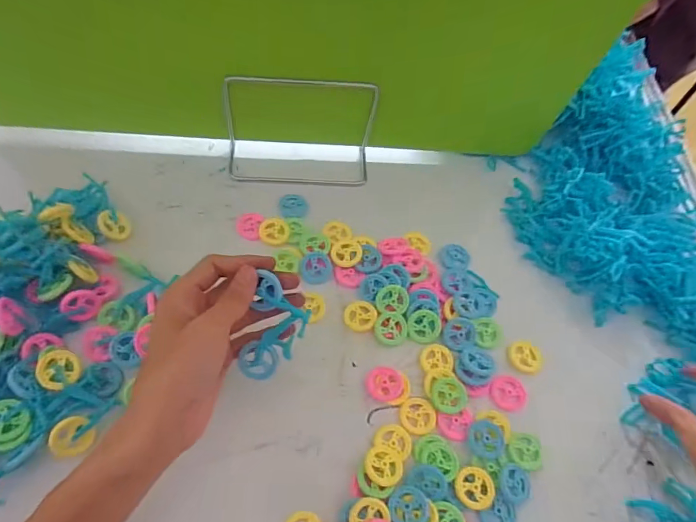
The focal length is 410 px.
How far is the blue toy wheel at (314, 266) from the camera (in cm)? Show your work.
Edge pixels: (316, 251), (316, 285)
True span ≈ 3.2 cm
Apparent span = 285 − 251 = 34 px
Depth = focal length × true span / apparent span = 410 × 3.2 / 34 = 38.6 cm
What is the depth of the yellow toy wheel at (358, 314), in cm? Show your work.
Edge pixels: (343, 315), (378, 315)
True span ≈ 3.2 cm
Apparent span = 378 − 343 = 35 px
Depth = focal length × true span / apparent span = 410 × 3.2 / 35 = 37.5 cm
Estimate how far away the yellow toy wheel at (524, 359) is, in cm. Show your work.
Edge pixels: (507, 357), (542, 357)
True span ≈ 3.2 cm
Apparent span = 542 − 507 = 35 px
Depth = focal length × true span / apparent span = 410 × 3.2 / 35 = 37.5 cm
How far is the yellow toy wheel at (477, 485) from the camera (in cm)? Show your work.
Edge pixels: (474, 465), (474, 511)
True span ≈ 3.5 cm
Apparent span = 511 − 465 = 46 px
Depth = focal length × true span / apparent span = 410 × 3.5 / 46 = 31.2 cm
